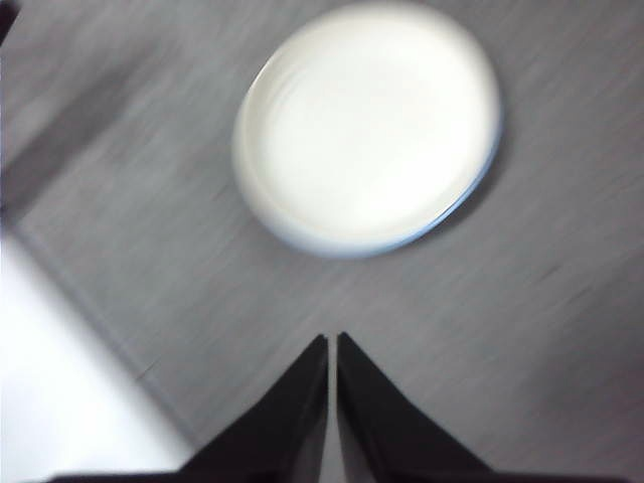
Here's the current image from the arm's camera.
From where the picture was taken, the point at (594, 461) is about twenty-eight centimetres away.
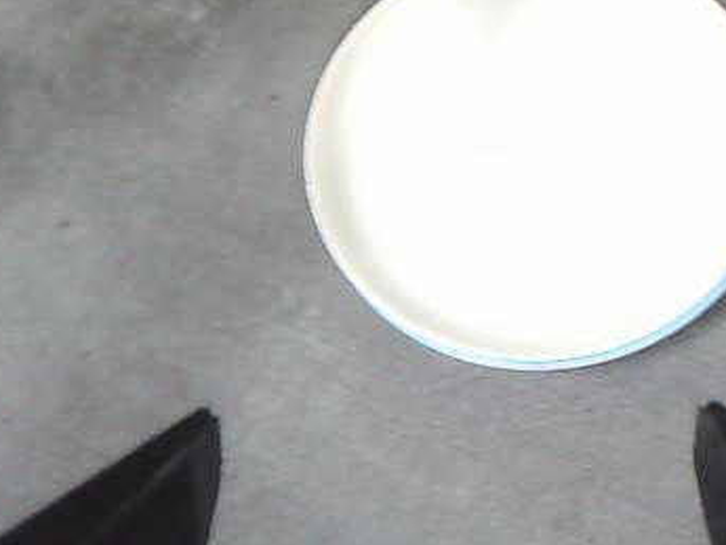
From where the picture was taken, the point at (663, 129) is about forty-two centimetres away.
